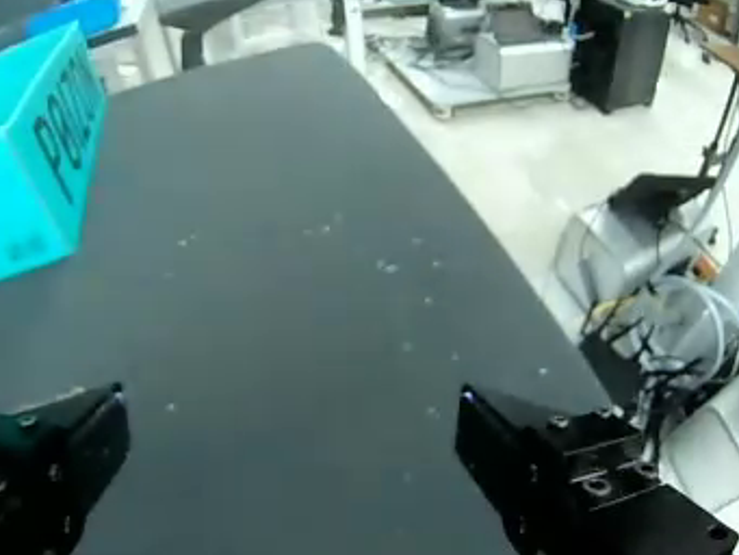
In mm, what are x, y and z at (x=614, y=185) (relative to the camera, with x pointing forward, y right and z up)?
(1592, 973, 328)

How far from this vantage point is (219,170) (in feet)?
1.571

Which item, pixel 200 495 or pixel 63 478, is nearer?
pixel 63 478

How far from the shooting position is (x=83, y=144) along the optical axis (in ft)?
1.559

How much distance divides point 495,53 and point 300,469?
6.375 ft

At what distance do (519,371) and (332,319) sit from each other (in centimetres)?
14.3

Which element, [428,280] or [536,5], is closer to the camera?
[428,280]

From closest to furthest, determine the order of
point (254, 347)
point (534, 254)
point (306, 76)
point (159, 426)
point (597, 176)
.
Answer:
1. point (159, 426)
2. point (254, 347)
3. point (306, 76)
4. point (534, 254)
5. point (597, 176)

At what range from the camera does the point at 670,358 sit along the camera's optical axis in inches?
36.35

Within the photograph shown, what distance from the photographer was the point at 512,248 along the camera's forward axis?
1395 millimetres

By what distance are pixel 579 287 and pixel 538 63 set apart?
123.6cm

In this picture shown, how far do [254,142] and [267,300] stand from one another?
241 millimetres

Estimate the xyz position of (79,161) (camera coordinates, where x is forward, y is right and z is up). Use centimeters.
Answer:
(45.1, -34.0, 13.4)

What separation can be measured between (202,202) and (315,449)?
0.284 meters

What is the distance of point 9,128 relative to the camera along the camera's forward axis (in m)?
0.285

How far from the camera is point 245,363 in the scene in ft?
1.048

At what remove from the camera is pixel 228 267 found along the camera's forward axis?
1.249 feet

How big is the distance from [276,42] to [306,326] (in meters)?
2.950

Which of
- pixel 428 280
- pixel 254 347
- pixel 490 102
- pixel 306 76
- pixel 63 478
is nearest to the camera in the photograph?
pixel 63 478

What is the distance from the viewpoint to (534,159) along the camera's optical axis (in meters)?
1.708

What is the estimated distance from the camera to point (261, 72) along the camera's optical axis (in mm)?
657

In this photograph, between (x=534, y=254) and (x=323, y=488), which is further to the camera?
(x=534, y=254)

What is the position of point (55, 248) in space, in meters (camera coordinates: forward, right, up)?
(0.377, -0.309, 0.024)
